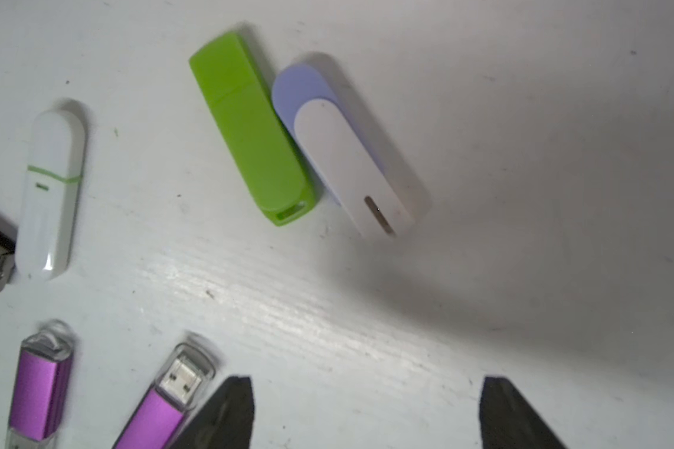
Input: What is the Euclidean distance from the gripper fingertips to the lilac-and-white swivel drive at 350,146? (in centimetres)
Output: 6.4
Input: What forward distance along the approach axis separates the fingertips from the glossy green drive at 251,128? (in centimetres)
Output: 5.2
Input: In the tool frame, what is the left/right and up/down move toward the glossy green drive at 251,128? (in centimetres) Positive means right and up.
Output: (-3.2, 4.5)
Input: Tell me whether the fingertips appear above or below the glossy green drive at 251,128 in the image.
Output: below
